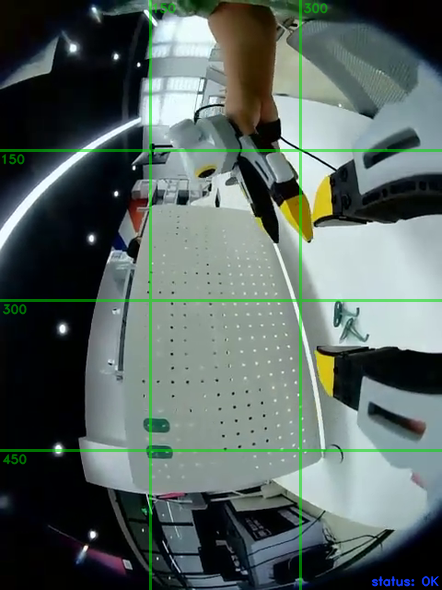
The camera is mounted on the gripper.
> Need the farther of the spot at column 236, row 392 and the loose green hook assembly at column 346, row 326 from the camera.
The spot at column 236, row 392
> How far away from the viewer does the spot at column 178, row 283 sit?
About 41 cm
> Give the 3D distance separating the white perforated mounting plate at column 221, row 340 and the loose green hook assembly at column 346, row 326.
About 22 cm
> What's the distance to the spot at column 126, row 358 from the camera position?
About 30 cm
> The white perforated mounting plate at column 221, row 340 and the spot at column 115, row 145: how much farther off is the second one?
About 272 cm
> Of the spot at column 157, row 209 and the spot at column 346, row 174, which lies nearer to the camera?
The spot at column 346, row 174
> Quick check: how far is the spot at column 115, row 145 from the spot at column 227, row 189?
About 426 cm
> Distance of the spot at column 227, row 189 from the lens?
About 113 cm
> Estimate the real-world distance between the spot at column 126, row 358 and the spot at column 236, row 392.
About 20 cm
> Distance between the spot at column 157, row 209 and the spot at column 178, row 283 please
About 28 cm
